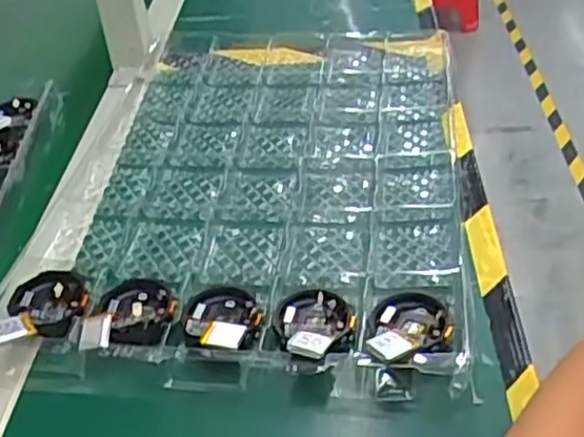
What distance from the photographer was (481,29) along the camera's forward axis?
2.79 meters

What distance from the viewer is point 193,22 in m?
0.88

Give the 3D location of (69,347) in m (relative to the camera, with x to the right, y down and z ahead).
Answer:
(-0.132, 0.077, 0.444)

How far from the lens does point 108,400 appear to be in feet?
1.40

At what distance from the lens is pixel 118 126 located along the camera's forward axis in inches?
25.83

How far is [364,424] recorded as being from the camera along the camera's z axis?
404 mm

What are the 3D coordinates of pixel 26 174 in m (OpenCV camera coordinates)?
(-0.224, -0.037, 0.628)

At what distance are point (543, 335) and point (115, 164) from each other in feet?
3.44

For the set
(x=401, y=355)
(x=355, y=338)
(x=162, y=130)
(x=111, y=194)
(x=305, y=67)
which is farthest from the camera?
(x=305, y=67)

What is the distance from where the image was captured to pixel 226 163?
605mm

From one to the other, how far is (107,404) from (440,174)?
11.92 inches

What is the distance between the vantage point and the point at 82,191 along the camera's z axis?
58.7 cm

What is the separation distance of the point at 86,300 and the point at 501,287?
268mm

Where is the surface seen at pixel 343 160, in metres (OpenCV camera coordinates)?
(0.042, -0.048, 0.603)

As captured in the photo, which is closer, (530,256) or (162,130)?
(162,130)

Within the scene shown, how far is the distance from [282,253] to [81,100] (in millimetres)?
338

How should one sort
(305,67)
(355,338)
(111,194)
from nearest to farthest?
(355,338), (111,194), (305,67)

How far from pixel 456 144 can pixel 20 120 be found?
15.49 inches

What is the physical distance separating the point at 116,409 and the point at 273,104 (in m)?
0.35

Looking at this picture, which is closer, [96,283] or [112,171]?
[96,283]

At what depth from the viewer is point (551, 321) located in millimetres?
1446

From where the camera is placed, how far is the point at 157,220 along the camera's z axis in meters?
0.56

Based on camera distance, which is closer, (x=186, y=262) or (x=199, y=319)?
(x=199, y=319)
